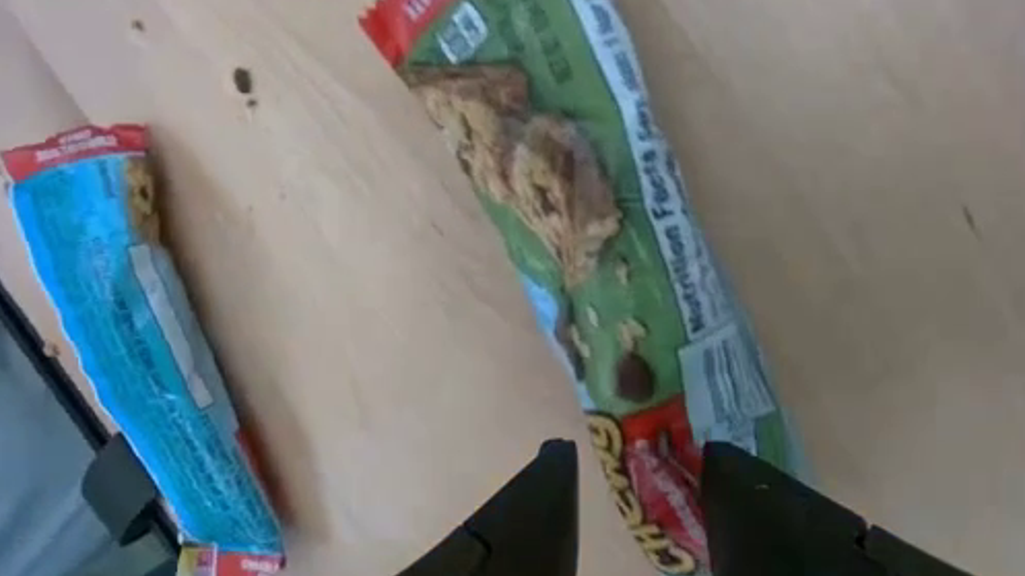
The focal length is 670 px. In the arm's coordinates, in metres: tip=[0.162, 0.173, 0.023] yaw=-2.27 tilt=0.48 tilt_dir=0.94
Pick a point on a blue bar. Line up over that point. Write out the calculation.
Blue bar: pixel (149, 360)
Going straight down, the gripper lands at: (646, 459)
Gap right in the image ≈ -0.141 m
Gap up in the image ≈ -0.010 m, ignoring height (the point only appears above the landing spot because of the viewpoint)
Image right, in the arm's axes = (cos(yaw), sin(yaw)) = (cos(-2.27), sin(-2.27)) = (-0.644, -0.765)
Image up, in the arm's axes = (-sin(yaw), cos(yaw)) = (0.765, -0.644)
Move = gap right × image right + gap up × image up = -0.141 × (-0.644, -0.765) + (-0.010) × (0.765, -0.644) = (0.083, 0.114) m
Goal = tip + move = (0.162, 0.173) + (0.083, 0.114) = (0.245, 0.287) m
Length of the move = √(0.083² + 0.114²) = 0.141 m
Lined up already (within 0.02 m)? 0.141 ≥ 0.02, so no
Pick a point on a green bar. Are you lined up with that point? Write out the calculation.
Green bar: pixel (594, 246)
Going straight down, the gripper lands at: (646, 459)
Gap right in the image ≈ -0.011 m
Gap up in the image ≈ 0.034 m
Image right, in the arm's axes = (cos(yaw), sin(yaw)) = (cos(-2.27), sin(-2.27)) = (-0.644, -0.765)
Image up, in the arm's axes = (-sin(yaw), cos(yaw)) = (0.765, -0.644)
Move = gap right × image right + gap up × image up = -0.011 × (-0.644, -0.765) + 0.034 × (0.765, -0.644) = (0.033, -0.013) m
Goal = tip + move = (0.162, 0.173) + (0.033, -0.013) = (0.195, 0.160) m
Length of the move = √(0.033² + (-0.013)²) = 0.035 m
Lined up (within 0.02 m)? 0.035 ≥ 0.02, so no
